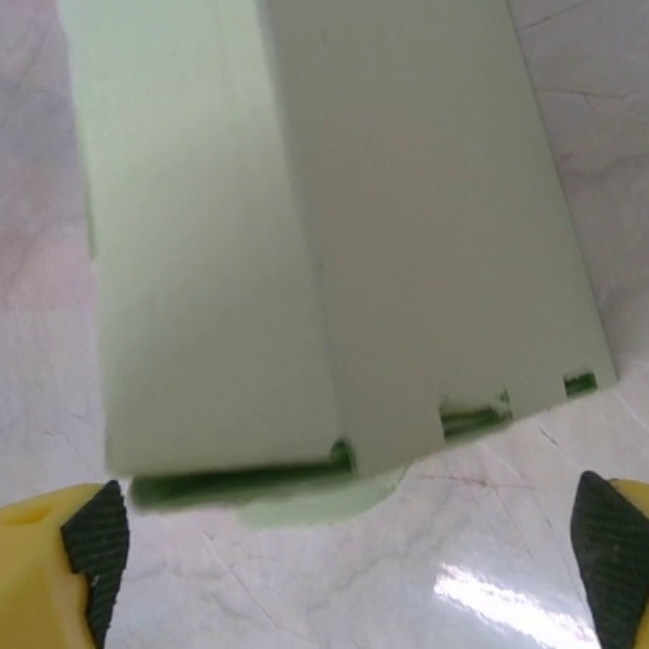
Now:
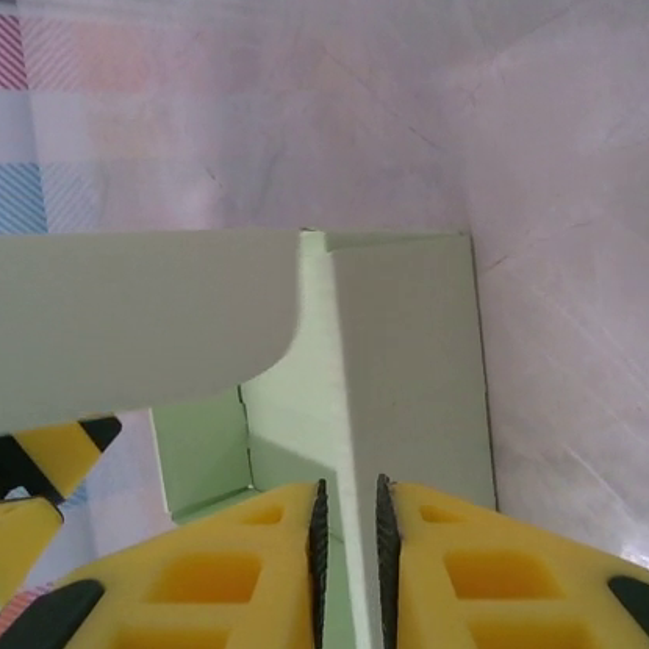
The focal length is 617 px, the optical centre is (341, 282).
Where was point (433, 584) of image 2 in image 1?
on the gripper
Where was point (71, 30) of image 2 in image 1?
out of view
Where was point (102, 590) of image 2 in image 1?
on the gripper
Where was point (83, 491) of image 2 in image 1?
out of view
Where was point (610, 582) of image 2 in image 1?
on the gripper
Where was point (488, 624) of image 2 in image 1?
on the gripper
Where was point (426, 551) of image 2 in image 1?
on the gripper
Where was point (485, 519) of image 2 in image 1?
on the gripper
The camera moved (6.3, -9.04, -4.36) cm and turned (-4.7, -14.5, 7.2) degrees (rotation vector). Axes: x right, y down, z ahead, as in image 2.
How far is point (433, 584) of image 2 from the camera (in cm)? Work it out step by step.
Match in image 1: it moves with the camera, so can't triangulate
Depth ≈ 6.2 cm
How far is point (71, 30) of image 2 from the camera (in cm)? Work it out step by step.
Match in image 1: out of view, so can't triangulate
Depth ≈ 46.0 cm
